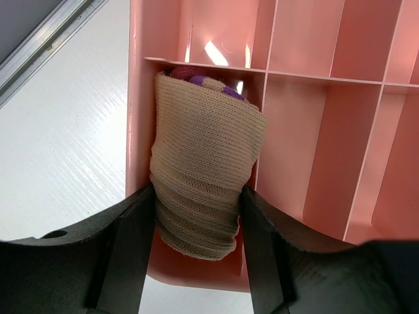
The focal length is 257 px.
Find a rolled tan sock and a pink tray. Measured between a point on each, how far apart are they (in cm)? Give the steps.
Rolled tan sock: pixel (203, 170), depth ≈ 12.4 cm
Pink tray: pixel (314, 163), depth ≈ 19.8 cm
Offset in the image plane ≈ 8.5 cm
Depth offset = 19.8 - 12.4 = 7.4 cm
Straight-line distance = √(offset in the image plane² + depth offset²) = √(8.5² + 7.4²) = 11.3 cm
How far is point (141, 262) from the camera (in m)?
0.116
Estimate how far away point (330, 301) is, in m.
0.047
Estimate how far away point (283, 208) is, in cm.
21.3
